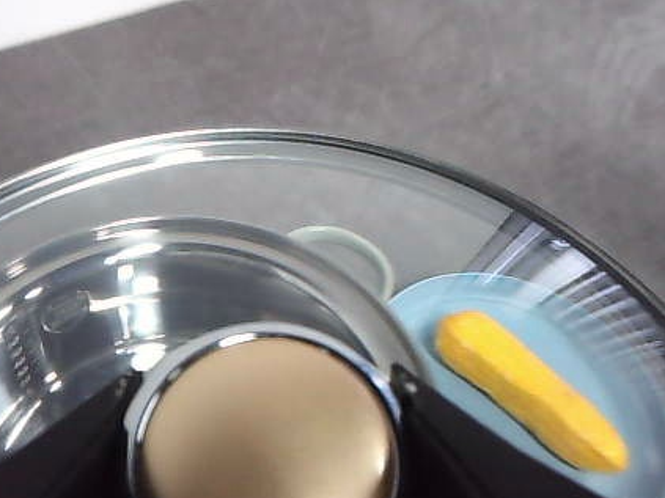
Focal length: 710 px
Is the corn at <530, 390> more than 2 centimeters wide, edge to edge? Yes
